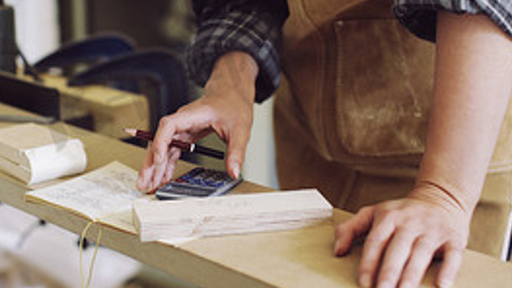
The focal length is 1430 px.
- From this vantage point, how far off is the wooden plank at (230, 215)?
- 174 cm
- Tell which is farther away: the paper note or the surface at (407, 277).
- the paper note
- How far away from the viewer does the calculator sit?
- 186 cm
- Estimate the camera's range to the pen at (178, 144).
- 189 cm
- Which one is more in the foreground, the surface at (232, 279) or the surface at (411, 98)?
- the surface at (232, 279)
